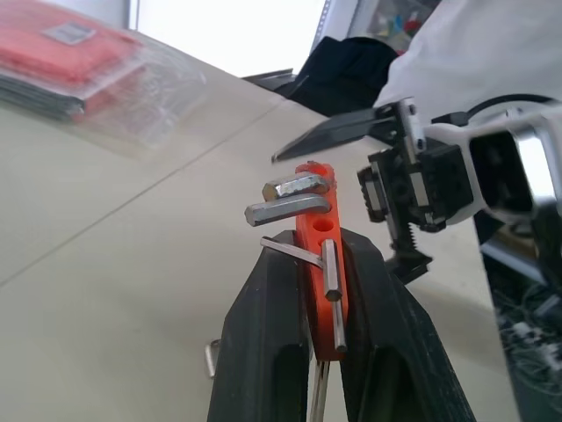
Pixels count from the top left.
| closer: the spot at (139, 55) or the orange holder located at (321, 237) | the orange holder located at (321, 237) |
| camera range to the spot at (424, 195) | 17.9 cm |
| sensor-to-spot at (395, 280) distance | 7.0 cm |
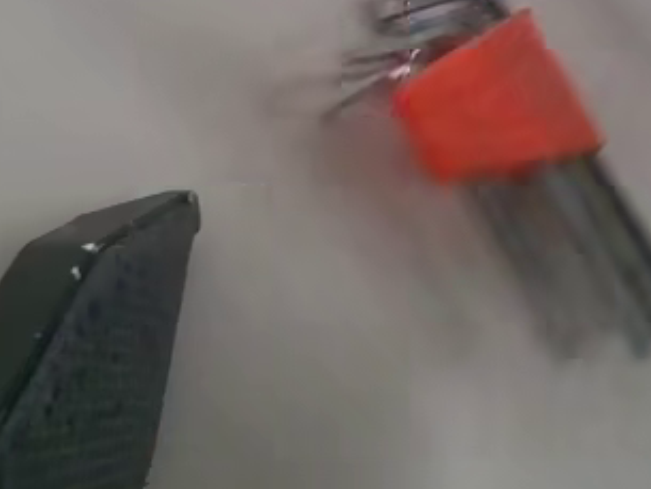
| closer: the spot at (62, 475) or the hex key holder located at (498, 95) | the spot at (62, 475) |
| camera range to the spot at (88, 223) | 8.8 cm |
| sensor-to-spot at (325, 208) distance | 11.4 cm |
